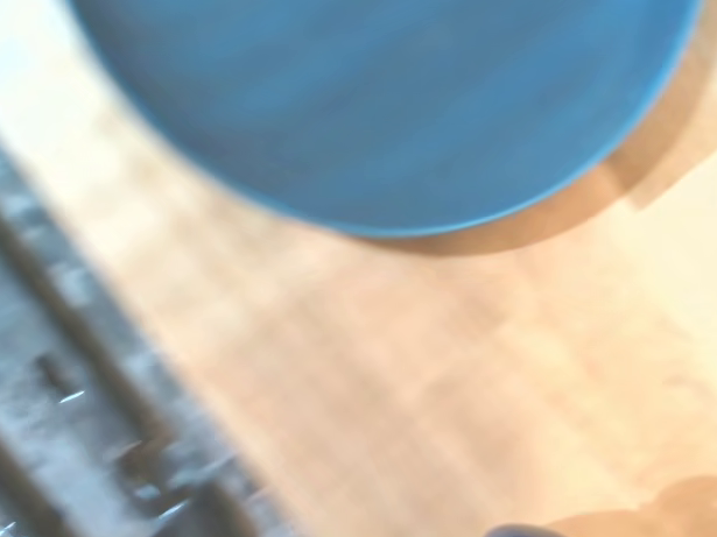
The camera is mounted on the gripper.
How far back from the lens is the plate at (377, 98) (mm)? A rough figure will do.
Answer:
238
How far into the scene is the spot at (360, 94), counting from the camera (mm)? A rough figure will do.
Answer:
238
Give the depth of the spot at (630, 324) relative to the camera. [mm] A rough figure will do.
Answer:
250
